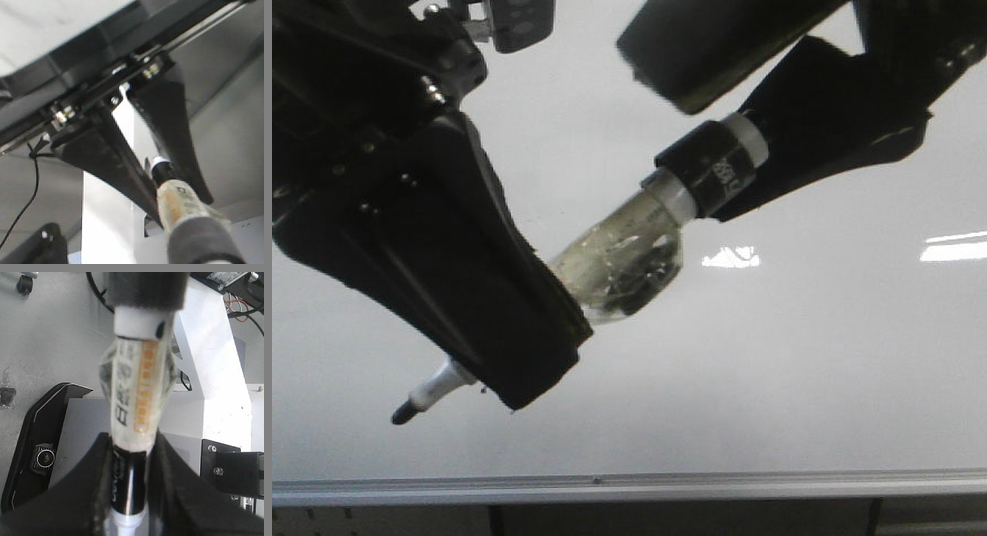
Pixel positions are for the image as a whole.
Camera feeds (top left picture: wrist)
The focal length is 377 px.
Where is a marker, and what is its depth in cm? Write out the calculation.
Pixel: (205, 260)
Endpoints: (168, 256), (233, 241)
Size in the image = √((233 − 168)² + (256 − 241)²) = 67 px
Actual size ≈ 2.0 cm
Depth = focal length × actual size / size in the image = 377 × 2.0 / 67 = 11.3 cm
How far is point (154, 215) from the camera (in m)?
0.182
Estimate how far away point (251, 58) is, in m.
1.168
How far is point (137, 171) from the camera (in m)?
0.171
